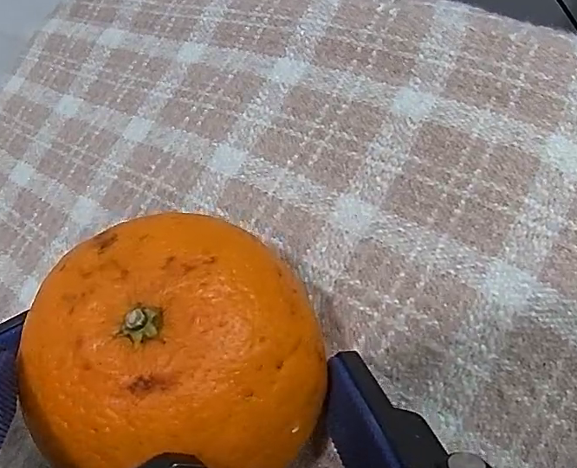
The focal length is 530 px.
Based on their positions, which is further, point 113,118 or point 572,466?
point 113,118

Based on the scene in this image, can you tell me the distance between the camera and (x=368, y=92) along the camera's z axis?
0.16m

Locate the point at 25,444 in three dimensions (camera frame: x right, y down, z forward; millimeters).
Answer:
(-90, 77, 162)

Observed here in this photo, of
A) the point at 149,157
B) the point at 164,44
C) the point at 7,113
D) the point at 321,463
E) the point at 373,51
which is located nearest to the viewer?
the point at 321,463

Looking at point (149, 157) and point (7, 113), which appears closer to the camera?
point (149, 157)

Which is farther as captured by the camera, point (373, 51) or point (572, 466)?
point (373, 51)

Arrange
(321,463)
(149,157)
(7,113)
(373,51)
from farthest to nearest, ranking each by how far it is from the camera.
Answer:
1. (7,113)
2. (149,157)
3. (373,51)
4. (321,463)

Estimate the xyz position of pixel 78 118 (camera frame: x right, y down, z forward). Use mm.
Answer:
(-91, -51, 219)

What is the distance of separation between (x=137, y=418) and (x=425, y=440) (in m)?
0.05

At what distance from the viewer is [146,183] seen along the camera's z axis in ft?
0.61

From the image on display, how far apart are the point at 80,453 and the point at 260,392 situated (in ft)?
0.13

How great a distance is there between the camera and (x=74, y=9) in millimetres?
249

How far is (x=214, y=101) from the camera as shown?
0.19 m

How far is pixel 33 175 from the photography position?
216 mm

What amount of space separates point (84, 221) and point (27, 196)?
4.3 centimetres

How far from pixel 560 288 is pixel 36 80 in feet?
0.81

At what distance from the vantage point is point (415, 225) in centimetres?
14.2

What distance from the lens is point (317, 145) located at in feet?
0.54

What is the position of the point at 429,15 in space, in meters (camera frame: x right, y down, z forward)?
(0.049, -0.070, 0.162)

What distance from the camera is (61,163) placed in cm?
21.1

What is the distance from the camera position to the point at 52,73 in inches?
9.41

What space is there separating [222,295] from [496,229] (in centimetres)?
7.4

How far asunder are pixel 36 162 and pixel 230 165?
10.3 centimetres
